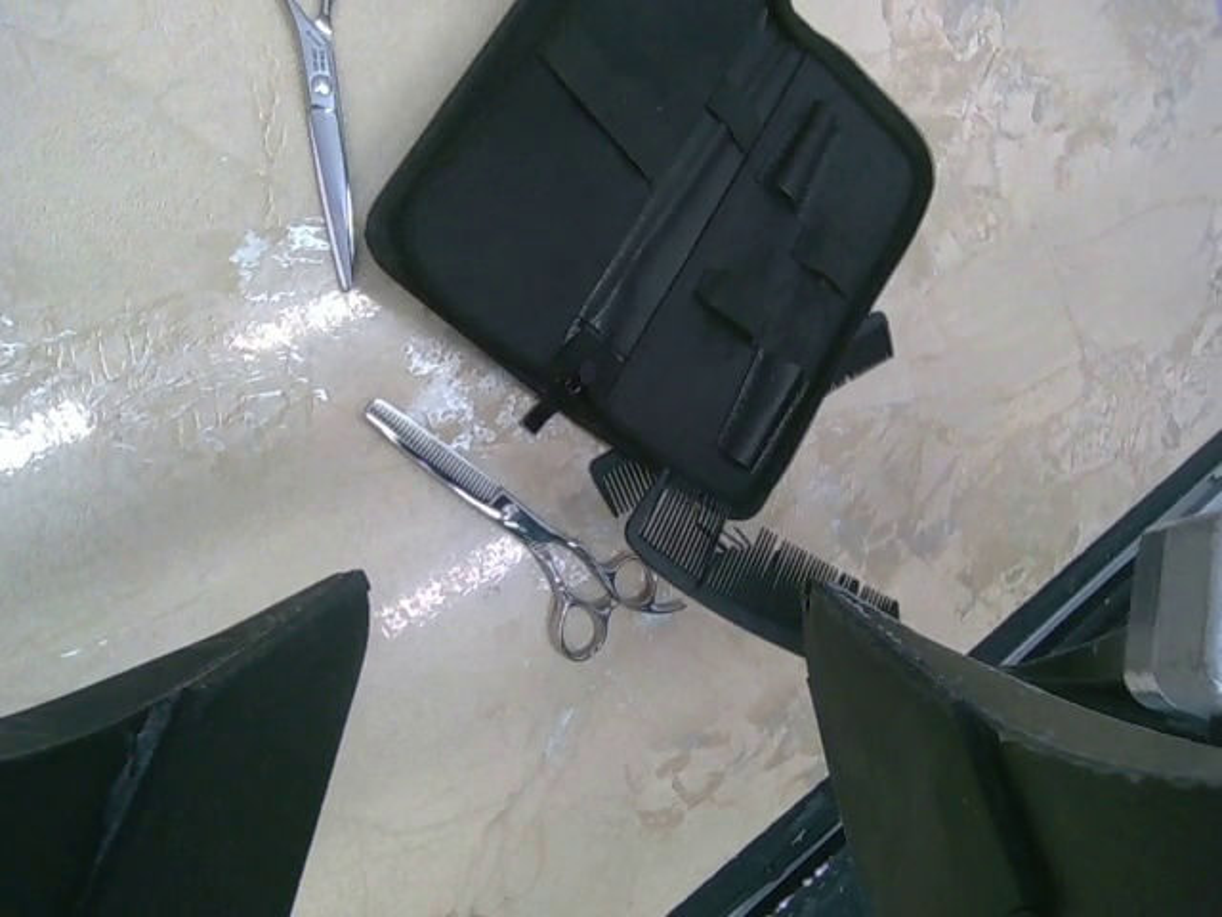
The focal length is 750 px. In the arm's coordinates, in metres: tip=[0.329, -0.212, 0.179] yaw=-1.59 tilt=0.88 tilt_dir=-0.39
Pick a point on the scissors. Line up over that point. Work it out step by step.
Scissors: at (426, 449)
Going straight down, the gripper lands at: (430, 511)
Gap right in the picture ≈ -0.002 m
Gap up in the picture ≈ 0.025 m
Picture right, in the arm's axes = (cos(yaw), sin(yaw)) = (cos(-1.59), sin(-1.59)) = (-0.019, -1.000)
Picture up, in the arm's axes = (-sin(yaw), cos(yaw)) = (1.000, -0.019)
Move = gap right × picture right + gap up × picture up = -0.002 × (-0.019, -1.000) + 0.025 × (1.000, -0.019) = (0.025, 0.002) m
Target = tip + move = (0.329, -0.212) + (0.025, 0.002) = (0.354, -0.210) m
Distance to move = √(0.025² + 0.002²) = 0.025 m
Lined up already (within 0.02 m)? 0.025 ≥ 0.02, so no
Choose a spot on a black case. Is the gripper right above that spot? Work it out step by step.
Black case: at (659, 201)
Going straight down, the gripper lands at: (430, 511)
Gap right in the picture ≈ 0.094 m
Gap up in the picture ≈ 0.132 m
Picture right, in the arm's axes = (cos(yaw), sin(yaw)) = (cos(-1.59), sin(-1.59)) = (-0.019, -1.000)
Picture up, in the arm's axes = (-sin(yaw), cos(yaw)) = (1.000, -0.019)
Move = gap right × picture right + gap up × picture up = 0.094 × (-0.019, -1.000) + 0.132 × (1.000, -0.019) = (0.130, -0.097) m
Target = tip + move = (0.329, -0.212) + (0.130, -0.097) = (0.459, -0.309) m
Distance to move = √(0.130² + (-0.097)²) = 0.162 m
Lined up (within 0.02 m)? 0.162 ≥ 0.02, so no
